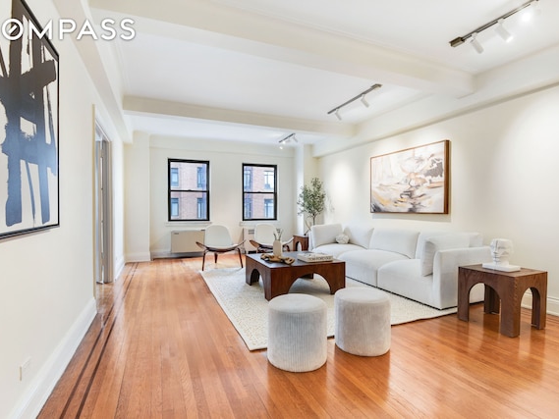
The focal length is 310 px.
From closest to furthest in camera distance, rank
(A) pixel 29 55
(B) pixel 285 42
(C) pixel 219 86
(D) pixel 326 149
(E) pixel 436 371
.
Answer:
1. (A) pixel 29 55
2. (E) pixel 436 371
3. (B) pixel 285 42
4. (C) pixel 219 86
5. (D) pixel 326 149

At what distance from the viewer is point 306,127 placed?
576 centimetres

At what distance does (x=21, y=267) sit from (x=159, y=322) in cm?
165

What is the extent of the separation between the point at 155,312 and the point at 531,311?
13.2ft

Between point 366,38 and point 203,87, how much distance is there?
84.3 inches

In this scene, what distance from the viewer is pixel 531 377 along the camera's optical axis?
2.08 m

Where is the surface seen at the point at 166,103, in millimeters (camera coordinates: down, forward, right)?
(-1585, 4636, -1692)

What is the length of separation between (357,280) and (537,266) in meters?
2.09

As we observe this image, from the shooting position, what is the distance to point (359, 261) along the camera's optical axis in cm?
461

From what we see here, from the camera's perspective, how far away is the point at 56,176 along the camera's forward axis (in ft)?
6.58

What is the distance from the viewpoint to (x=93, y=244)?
130 inches

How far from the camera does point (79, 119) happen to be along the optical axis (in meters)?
2.68

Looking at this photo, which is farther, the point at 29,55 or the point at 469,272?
the point at 469,272

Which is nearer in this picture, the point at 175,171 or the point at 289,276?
the point at 289,276

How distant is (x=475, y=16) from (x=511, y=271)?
227 cm

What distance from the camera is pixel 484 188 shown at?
12.8 feet

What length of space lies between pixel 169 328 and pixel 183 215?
458 cm

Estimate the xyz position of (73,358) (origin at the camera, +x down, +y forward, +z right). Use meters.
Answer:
(1.11, 2.28, -1.53)

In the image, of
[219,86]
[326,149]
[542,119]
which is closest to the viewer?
[542,119]

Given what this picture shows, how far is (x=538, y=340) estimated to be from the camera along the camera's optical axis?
2.67 m

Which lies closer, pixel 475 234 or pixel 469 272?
pixel 469 272

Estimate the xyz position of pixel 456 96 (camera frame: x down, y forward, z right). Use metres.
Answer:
(-1.44, 4.05, 2.25)

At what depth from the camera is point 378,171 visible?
5.55 metres
